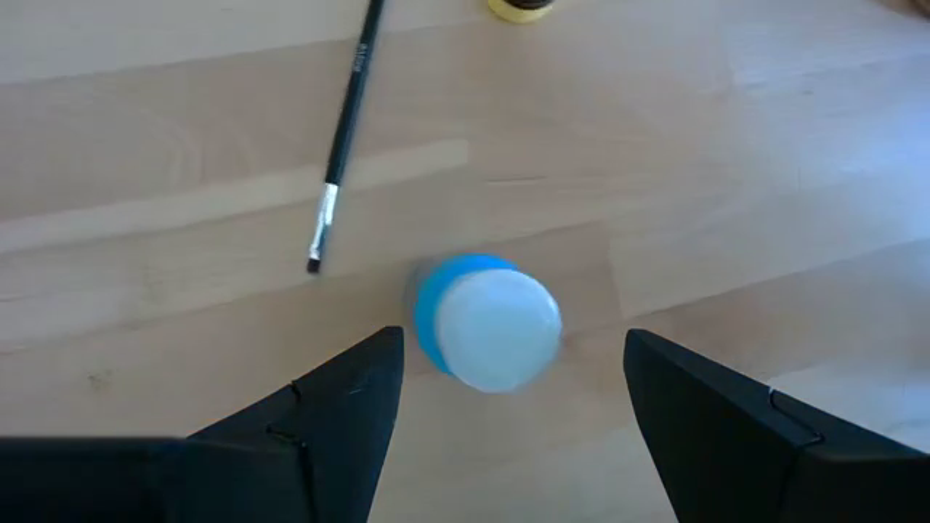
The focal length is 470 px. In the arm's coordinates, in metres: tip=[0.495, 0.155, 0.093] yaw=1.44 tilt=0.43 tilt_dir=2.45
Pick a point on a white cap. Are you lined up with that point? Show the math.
White cap: pixel (499, 320)
Spot straight below the gripper: (512, 348)
Gap right in the image: about -0.005 m
Gap up in the image: about 0.007 m
Image right, in the arm's axes = (cos(yaw), sin(yaw)) = (cos(1.44), sin(1.44)) = (0.130, 0.991)
Image up, in the arm's axes = (-sin(yaw), cos(yaw)) = (-0.991, 0.130)
Move = gap right * image right + gap up * image up = -0.005 * (0.130, 0.991) + 0.007 * (-0.991, 0.130) = (-0.008, -0.004) m
New position = tip + move = (0.495, 0.155) + (-0.008, -0.004) = (0.487, 0.151) m
Length of the move = sqrt((-0.008)^2 + (-0.004)^2) = 0.009 m
Lined up (within 0.02 m)? 0.009 < 0.02, so yes
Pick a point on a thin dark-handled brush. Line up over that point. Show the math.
Thin dark-handled brush: pixel (340, 128)
Spot straight below the gripper: (512, 348)
Gap right in the image: about -0.041 m
Gap up in the image: about 0.076 m
Image right, in the arm's axes = (cos(yaw), sin(yaw)) = (cos(1.44), sin(1.44)) = (0.130, 0.991)
Image up, in the arm's axes = (-sin(yaw), cos(yaw)) = (-0.991, 0.130)
Move = gap right * image right + gap up * image up = -0.041 * (0.130, 0.991) + 0.076 * (-0.991, 0.130) = (-0.081, -0.031) m
New position = tip + move = (0.495, 0.155) + (-0.081, -0.031) = (0.414, 0.124) m
Length of the move = sqrt((-0.081)^2 + (-0.031)^2) = 0.087 m
Lined up before the move (within 0.02 m)? 0.087 >= 0.02, so no
